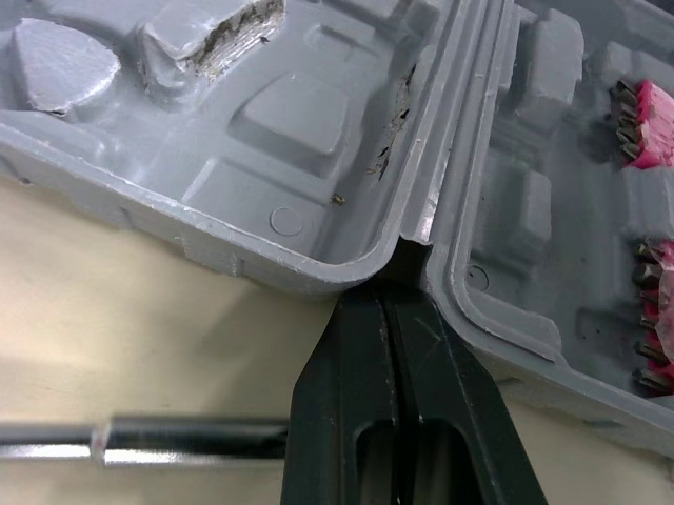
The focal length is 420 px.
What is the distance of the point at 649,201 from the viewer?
4.89 inches

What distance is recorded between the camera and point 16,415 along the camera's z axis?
74 millimetres

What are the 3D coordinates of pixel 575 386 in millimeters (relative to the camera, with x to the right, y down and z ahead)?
(46, 26, 81)

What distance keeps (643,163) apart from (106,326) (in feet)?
0.527

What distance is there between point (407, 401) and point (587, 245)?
9.5 centimetres

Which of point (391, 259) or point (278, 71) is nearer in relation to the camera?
point (391, 259)

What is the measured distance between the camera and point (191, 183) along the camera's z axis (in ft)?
0.322

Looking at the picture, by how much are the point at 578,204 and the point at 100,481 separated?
14.3 centimetres

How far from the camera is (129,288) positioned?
8.9cm

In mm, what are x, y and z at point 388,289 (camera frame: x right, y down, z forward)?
(10, 7, 84)

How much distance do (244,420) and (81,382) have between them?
32 millimetres

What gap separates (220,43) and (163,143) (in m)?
0.034

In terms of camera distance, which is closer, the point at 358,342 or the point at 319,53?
the point at 358,342

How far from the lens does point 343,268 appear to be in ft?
0.256

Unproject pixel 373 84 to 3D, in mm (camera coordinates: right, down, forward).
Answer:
(10, -53, 130)

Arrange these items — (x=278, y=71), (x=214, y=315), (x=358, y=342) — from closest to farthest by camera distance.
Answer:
(x=358, y=342) < (x=214, y=315) < (x=278, y=71)

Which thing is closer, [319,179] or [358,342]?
[358,342]

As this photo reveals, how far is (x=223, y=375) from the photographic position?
0.283 feet

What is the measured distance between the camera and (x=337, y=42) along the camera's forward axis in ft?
0.442

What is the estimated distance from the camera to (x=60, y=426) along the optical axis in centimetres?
7.5

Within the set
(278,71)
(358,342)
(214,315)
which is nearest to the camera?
(358,342)

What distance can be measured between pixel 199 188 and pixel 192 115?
23 millimetres

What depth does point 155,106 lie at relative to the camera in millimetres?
104
